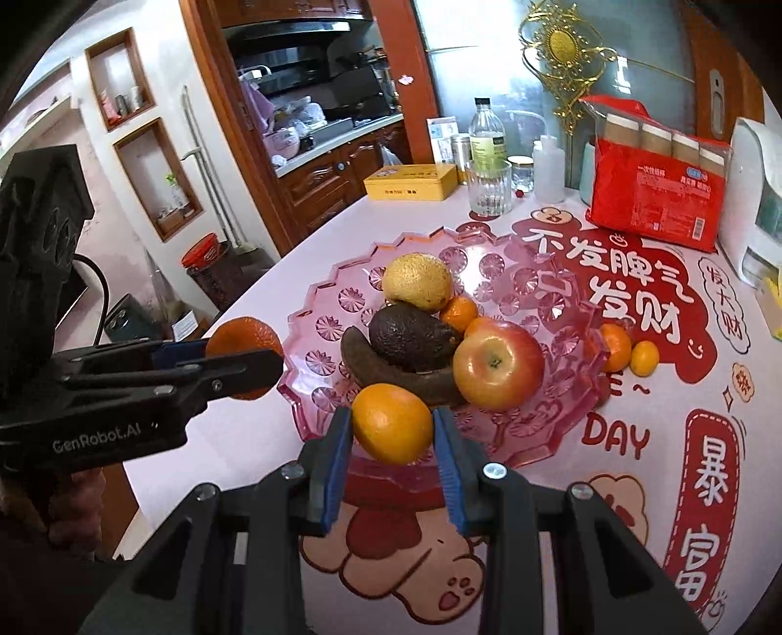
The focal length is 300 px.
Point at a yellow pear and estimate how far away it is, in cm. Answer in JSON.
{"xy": [416, 281], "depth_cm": 26.2}
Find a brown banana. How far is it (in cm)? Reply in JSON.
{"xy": [376, 373], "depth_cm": 25.0}
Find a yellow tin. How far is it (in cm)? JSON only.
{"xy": [410, 181], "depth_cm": 54.7}
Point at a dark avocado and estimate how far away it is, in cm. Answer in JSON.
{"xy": [410, 336], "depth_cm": 25.9}
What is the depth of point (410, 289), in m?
0.264
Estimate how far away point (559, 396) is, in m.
0.187
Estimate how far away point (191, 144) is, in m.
0.926
